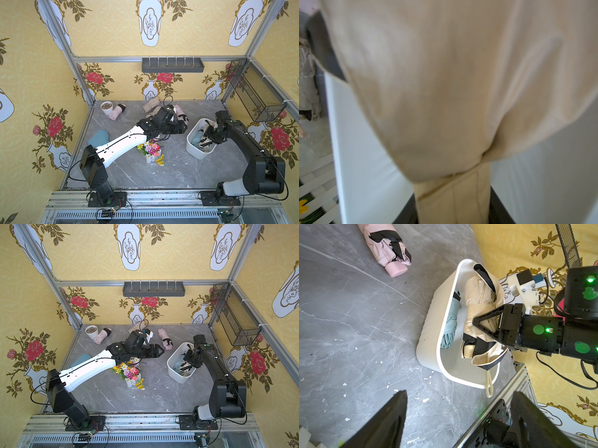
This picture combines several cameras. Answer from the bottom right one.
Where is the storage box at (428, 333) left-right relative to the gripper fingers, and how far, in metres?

Roughly 0.063 metres left.

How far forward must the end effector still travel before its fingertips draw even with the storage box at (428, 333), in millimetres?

About 193 millimetres along the axis.

